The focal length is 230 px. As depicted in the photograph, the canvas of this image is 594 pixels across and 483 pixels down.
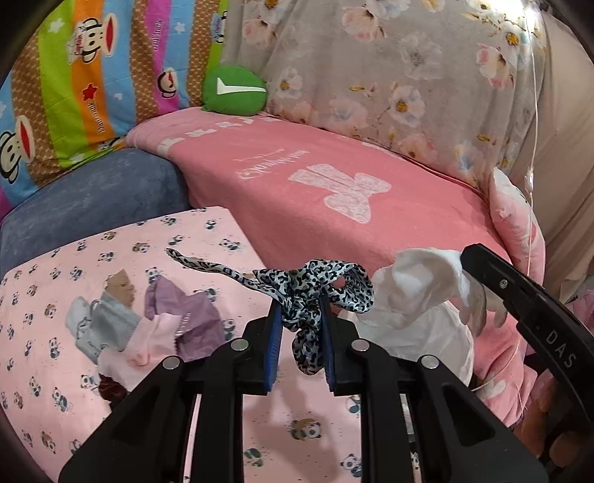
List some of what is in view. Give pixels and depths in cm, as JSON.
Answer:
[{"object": "panda sheet", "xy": [208, 237], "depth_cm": 39.2}, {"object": "leopard-print scarf", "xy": [316, 293], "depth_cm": 11.8}]

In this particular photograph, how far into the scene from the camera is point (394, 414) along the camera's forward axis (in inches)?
1.78

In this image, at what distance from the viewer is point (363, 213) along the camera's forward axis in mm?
470

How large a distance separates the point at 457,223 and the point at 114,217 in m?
0.961

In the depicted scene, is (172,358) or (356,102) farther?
(356,102)

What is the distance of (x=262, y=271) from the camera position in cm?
12.7

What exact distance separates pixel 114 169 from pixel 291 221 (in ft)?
2.164

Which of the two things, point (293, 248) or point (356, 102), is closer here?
point (293, 248)

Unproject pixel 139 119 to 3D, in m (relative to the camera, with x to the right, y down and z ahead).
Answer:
(-0.706, -0.536, 0.691)

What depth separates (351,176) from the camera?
0.608m

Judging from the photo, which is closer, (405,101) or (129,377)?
(129,377)

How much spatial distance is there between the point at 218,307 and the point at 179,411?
0.260 meters

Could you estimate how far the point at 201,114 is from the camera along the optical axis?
89.6cm

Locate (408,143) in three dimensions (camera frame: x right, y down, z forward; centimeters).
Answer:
(45.5, -42.8, 84.1)

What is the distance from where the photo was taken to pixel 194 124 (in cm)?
76.8

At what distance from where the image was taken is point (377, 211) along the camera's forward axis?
49.0 cm

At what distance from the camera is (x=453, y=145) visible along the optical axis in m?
0.723

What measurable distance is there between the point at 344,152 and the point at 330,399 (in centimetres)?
75.1
